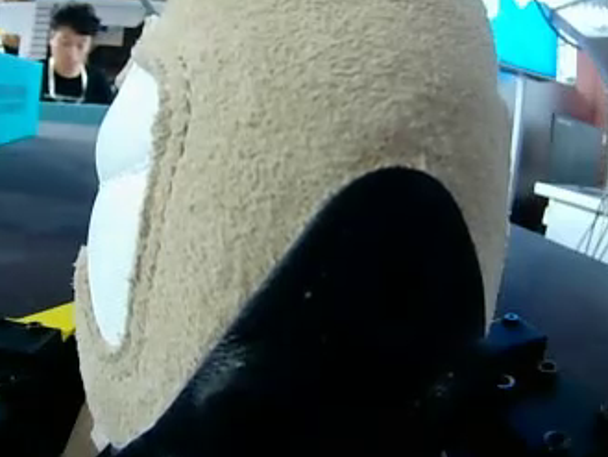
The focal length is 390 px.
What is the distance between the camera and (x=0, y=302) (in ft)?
0.431

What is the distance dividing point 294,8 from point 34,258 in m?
0.200

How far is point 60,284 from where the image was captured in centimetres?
16.3

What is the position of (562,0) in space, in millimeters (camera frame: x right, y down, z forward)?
(455, -344, 470)

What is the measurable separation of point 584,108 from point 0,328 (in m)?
2.492

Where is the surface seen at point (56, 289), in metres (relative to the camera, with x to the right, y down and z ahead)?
(-0.114, 0.034, 0.157)

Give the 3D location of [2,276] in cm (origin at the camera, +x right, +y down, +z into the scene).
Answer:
(-14.4, 3.2, 15.0)

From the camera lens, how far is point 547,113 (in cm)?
172.8

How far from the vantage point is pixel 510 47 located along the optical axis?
1493 millimetres

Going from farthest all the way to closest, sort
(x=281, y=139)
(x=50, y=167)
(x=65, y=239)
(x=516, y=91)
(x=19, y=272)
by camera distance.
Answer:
(x=516, y=91) > (x=50, y=167) > (x=65, y=239) > (x=19, y=272) > (x=281, y=139)

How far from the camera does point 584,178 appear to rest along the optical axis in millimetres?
1790

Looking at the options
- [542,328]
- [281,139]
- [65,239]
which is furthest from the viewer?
[65,239]

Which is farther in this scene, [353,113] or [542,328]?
[542,328]

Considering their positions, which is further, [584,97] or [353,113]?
[584,97]

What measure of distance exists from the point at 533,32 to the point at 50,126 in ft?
6.642

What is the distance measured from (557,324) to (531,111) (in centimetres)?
197.2

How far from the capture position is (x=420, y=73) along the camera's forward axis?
0.060 m

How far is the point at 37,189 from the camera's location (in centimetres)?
29.1

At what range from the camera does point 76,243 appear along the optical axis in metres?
0.211

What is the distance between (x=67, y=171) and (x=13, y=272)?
26.4 centimetres

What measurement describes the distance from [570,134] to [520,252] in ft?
6.181

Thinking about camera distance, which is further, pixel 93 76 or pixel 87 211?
pixel 93 76

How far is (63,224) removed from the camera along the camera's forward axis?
0.764 feet
